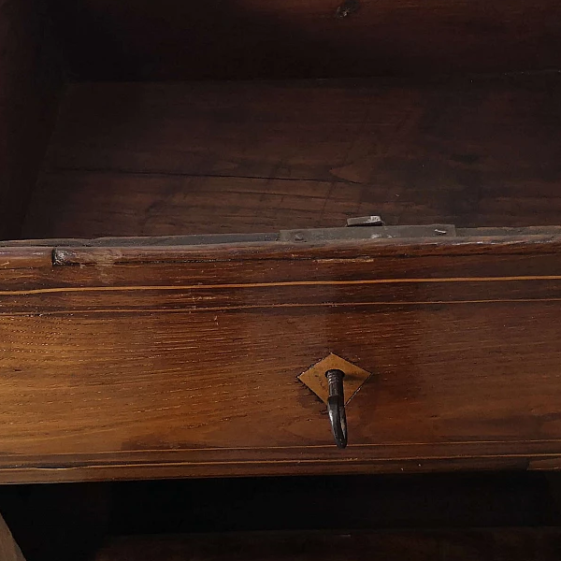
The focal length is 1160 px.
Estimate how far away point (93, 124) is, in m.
0.88
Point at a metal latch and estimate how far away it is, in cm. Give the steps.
Location: (364, 230)
Opposite edges: (278, 236), (455, 228)
Size in pixels = sqrt((455 - 278)^2 + (236 - 228)^2) = 177 px
Actual size: about 8.6 cm
Depth = focal length * actual size / size in pixels = 1160 * 8.6 / 177 = 56.4 cm
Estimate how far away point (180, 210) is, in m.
0.81
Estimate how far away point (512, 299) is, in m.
0.58
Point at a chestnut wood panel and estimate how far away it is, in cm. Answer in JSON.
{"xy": [312, 301], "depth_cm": 58.0}
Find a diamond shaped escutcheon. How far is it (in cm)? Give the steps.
Location: (323, 382)
Opposite edges: (299, 378), (369, 375)
Size in pixels = sqrt((369 - 299)^2 + (378 - 375)^2) = 70 px
Actual size: about 3.7 cm
Depth = focal length * actual size / size in pixels = 1160 * 3.7 / 70 = 61.3 cm
